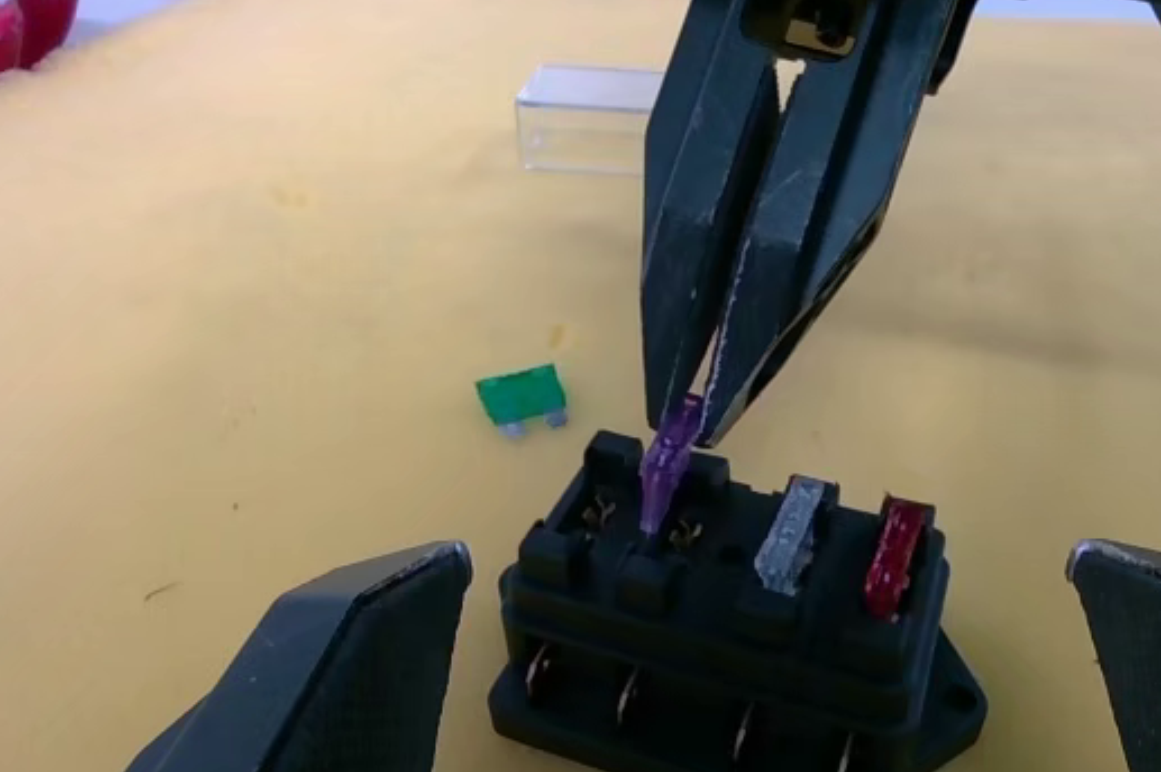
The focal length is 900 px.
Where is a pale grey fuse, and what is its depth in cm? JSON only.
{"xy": [793, 530], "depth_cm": 12.6}
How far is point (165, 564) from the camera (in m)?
0.173
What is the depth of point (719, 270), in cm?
12.4
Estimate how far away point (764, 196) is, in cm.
11.6
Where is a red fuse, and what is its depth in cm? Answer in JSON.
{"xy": [899, 557], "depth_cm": 12.2}
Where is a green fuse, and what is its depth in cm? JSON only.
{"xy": [522, 398], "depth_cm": 20.1}
